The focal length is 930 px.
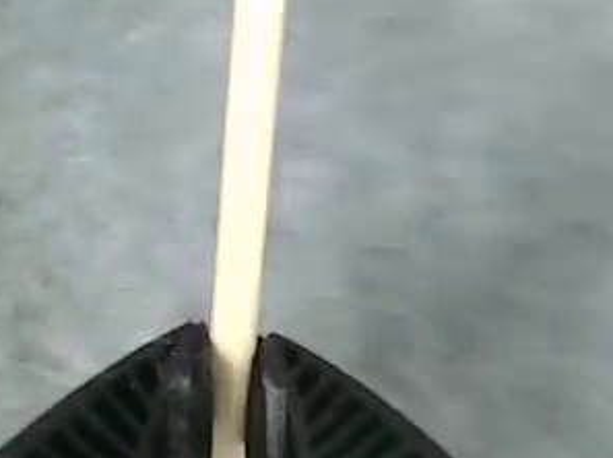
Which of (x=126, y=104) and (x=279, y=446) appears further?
(x=126, y=104)

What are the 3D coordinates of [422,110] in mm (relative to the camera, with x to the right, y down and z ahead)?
(26, -27, 208)

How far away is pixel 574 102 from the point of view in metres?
0.217

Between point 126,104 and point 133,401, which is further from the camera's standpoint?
point 126,104

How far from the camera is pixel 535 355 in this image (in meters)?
0.238

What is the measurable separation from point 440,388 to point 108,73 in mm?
113

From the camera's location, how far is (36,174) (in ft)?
0.628

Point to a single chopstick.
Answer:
[263,25]

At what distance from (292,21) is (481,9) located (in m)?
0.043

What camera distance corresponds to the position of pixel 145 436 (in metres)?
0.110

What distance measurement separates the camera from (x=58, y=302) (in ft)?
0.662

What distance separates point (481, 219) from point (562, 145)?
26 millimetres

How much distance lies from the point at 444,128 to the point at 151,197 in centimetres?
6.8

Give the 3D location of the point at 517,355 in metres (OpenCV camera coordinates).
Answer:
(0.053, 0.032, 0.237)

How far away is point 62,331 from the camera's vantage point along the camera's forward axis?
0.204 m

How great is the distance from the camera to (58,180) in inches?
7.60

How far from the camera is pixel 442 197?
0.217 metres

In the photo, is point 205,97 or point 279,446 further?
point 205,97
